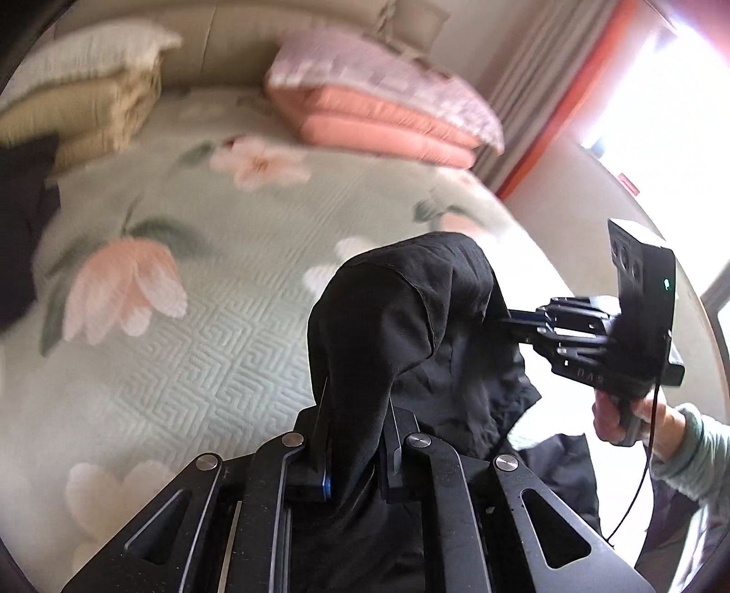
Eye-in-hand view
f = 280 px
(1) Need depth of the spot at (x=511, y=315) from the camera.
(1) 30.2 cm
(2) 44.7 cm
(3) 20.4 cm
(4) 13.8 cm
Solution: (3) 20.4 cm
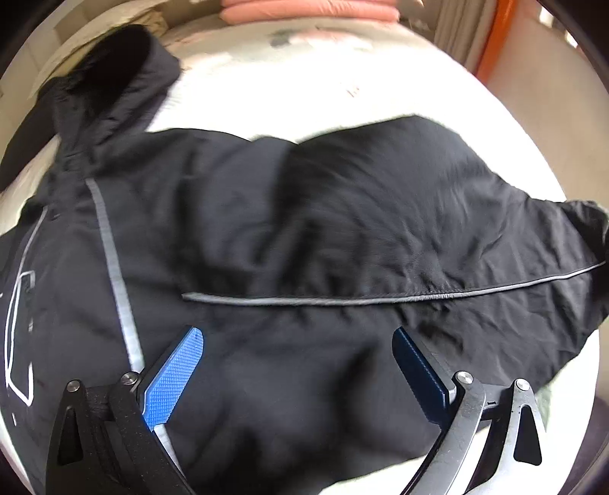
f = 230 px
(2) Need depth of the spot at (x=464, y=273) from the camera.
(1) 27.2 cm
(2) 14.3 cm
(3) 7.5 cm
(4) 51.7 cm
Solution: (2) 14.3 cm
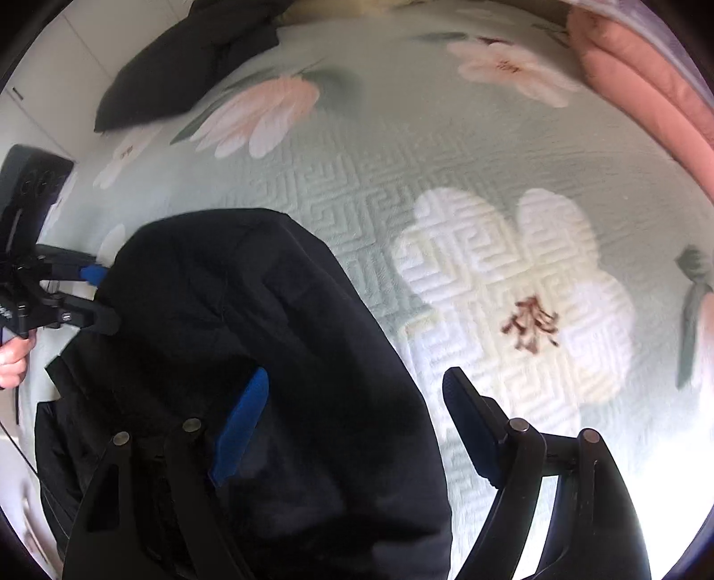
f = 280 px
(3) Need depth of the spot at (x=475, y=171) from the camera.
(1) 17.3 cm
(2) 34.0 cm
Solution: (1) 17.3 cm
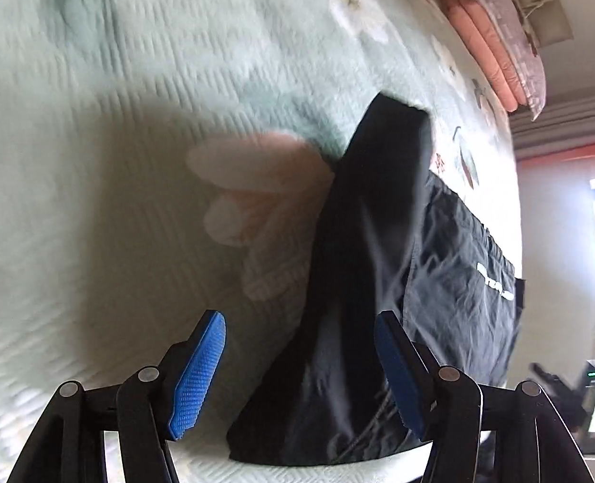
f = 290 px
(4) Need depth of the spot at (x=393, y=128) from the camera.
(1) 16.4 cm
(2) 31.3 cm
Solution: (1) 16.4 cm
